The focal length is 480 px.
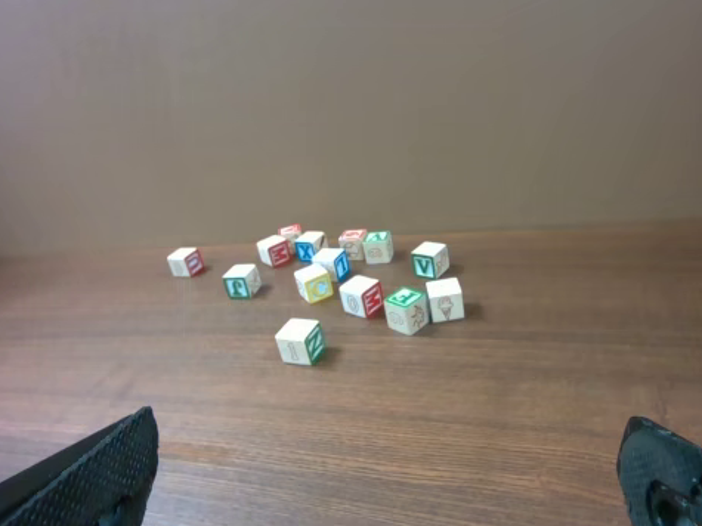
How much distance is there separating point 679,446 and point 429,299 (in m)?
0.401

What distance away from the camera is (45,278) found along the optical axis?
2.560 ft

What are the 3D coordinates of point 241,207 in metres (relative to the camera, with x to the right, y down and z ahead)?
(-0.158, -0.081, 0.717)

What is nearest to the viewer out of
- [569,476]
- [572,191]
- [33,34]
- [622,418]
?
[569,476]

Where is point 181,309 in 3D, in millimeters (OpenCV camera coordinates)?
(-199, 55, 582)

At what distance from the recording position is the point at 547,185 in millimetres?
560

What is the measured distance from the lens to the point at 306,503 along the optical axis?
0.301 m

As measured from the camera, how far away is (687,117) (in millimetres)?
477

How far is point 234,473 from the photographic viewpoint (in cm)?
33.5

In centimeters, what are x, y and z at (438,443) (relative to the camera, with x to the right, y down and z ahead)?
(5.9, 12.2, 31.8)

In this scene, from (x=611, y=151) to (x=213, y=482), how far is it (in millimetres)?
510

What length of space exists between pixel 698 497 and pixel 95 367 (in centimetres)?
54.0

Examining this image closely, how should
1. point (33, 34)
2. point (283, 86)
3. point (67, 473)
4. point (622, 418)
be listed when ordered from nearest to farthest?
1. point (67, 473)
2. point (622, 418)
3. point (283, 86)
4. point (33, 34)

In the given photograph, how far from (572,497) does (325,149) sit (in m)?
0.491

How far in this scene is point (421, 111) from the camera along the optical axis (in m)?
0.567

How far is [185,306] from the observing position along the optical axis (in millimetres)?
587

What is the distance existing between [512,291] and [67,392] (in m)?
0.438

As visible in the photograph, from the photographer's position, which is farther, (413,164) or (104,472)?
(413,164)

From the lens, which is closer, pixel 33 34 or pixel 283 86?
pixel 283 86

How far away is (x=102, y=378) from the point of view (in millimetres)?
481

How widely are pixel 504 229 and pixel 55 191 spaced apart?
2.345 feet

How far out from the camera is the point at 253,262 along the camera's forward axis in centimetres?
66.8
